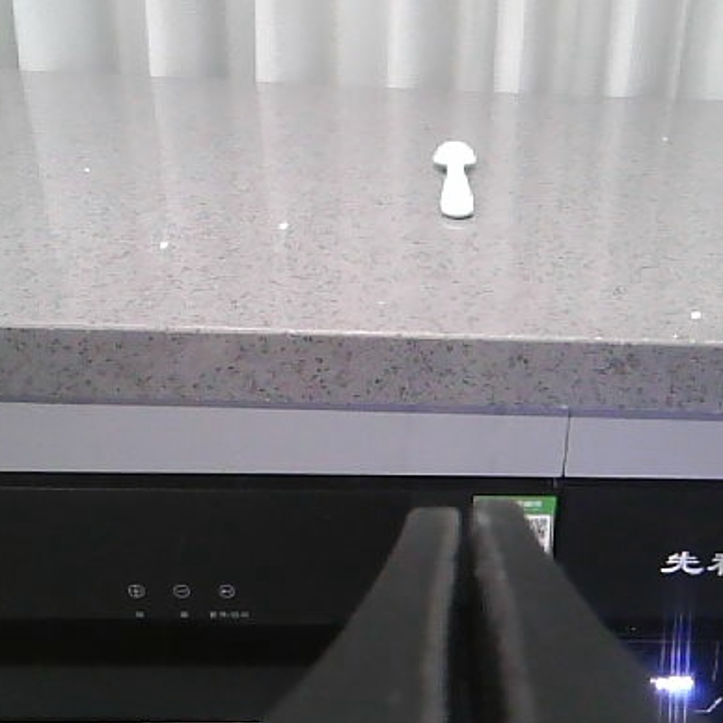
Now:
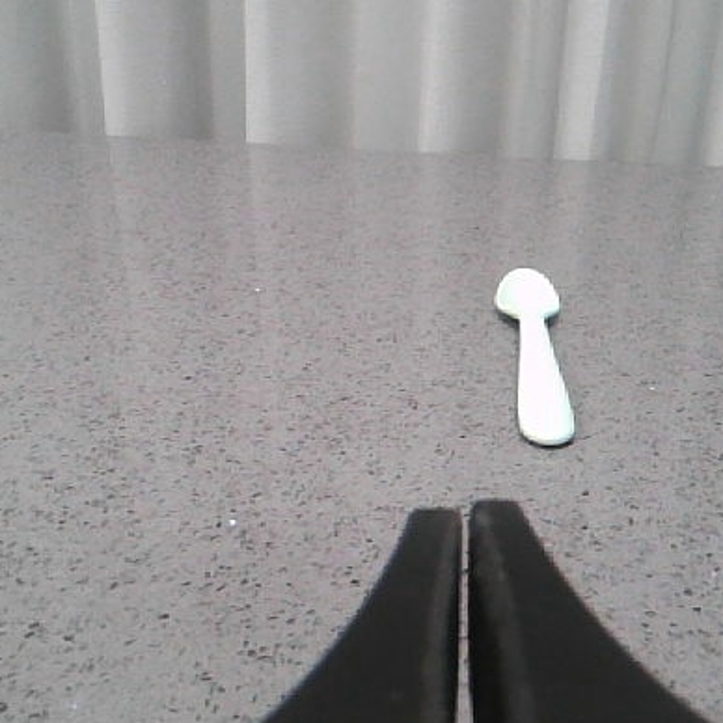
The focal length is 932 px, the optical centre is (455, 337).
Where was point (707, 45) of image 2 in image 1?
[605, 6]
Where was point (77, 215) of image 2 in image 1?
[145, 120]
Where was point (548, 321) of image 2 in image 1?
[467, 167]
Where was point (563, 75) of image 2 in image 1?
[497, 29]
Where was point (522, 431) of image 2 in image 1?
[442, 211]
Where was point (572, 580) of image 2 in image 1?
[461, 260]
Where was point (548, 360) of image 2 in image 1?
[463, 183]
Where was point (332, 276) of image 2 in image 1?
[326, 151]
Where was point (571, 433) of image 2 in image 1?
[471, 211]
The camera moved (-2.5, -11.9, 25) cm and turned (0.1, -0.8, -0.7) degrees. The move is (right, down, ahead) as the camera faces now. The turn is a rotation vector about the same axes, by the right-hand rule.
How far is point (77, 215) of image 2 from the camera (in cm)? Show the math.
In image 1: (145, 120)
Lens distortion: small
Corrected for the turn = (145, 120) rotated by (-0.1, 0.8, 0.7) degrees = (162, 119)
Disparity in y = 119 - 215 = -96 px
Pixels from centre = 119 - 337 = -218 px
Depth = (focal length * move down - pixels from centre * move ahead) / disparity = (932 * (-11.9) - (-218) * 25) / (-96) = (-11090.8 - (-5450)) / (-96) = -5640.8 / (-96) = 58.8 cm
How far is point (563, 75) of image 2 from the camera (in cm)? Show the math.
In image 1: (497, 29)
Lens distortion: small
Corrected for the turn = (497, 29) rotated by (-0.1, 0.8, 0.7) degrees = (514, 31)
Disparity in x = 514 - 563 = -49 px
Pixels from centre = 514 - 455 = 59 px
Depth = (focal length * move right - pixels from centre * move ahead) / disparity = (932 * (-2.5) - 59 * 25) / (-49) = (-2330 - 1475) / (-49) = -3805 / (-49) = 77.7 cm
